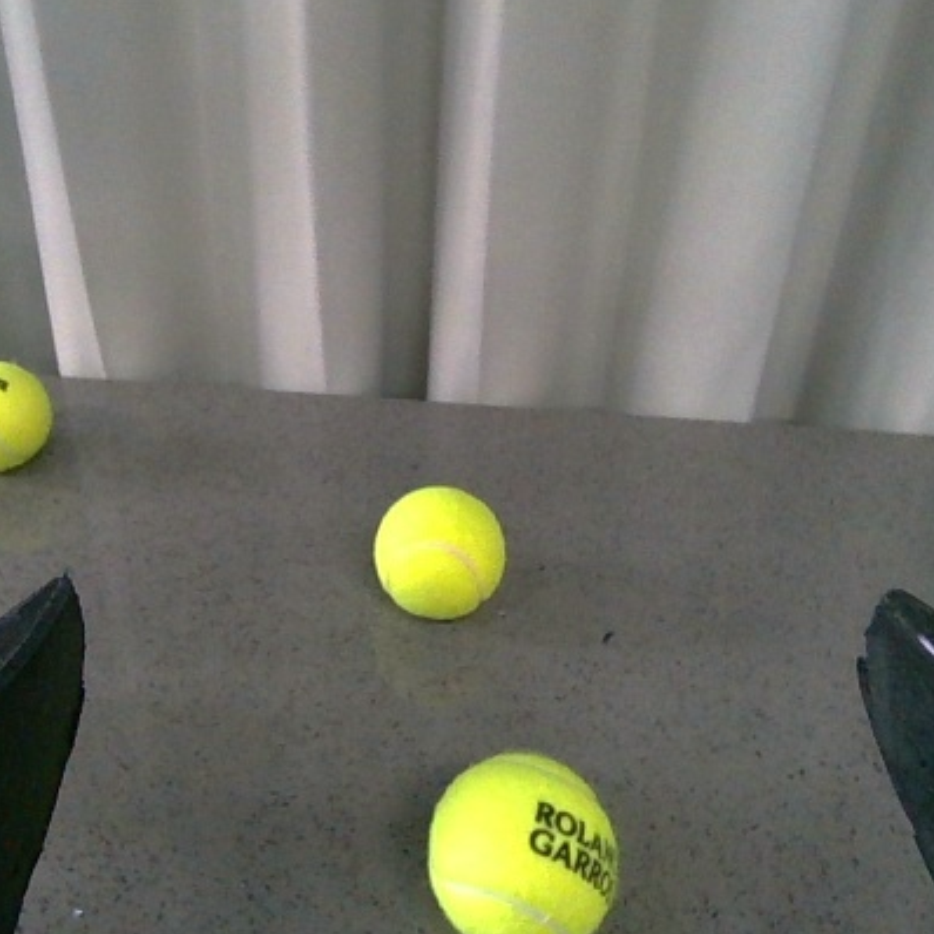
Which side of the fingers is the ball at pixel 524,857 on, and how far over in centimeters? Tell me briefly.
That's 4.0cm right.
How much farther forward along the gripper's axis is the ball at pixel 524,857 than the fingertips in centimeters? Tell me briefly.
11.8cm ahead.
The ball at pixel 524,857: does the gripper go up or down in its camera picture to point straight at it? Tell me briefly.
Down.
